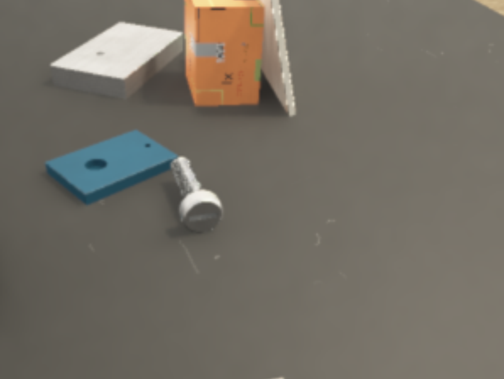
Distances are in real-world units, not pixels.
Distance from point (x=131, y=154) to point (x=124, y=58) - 14.1 centimeters
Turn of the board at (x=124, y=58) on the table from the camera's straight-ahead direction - 14°
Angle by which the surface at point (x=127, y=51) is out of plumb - 90°
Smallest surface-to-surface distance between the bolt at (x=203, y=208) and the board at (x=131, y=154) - 1.3 centimeters
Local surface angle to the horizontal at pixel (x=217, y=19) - 90°
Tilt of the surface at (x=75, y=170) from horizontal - 0°
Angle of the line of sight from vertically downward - 56°
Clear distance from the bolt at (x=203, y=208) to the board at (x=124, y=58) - 12.5 centimeters
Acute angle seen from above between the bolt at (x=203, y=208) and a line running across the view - 70°
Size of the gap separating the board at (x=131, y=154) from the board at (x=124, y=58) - 6.6 centimeters
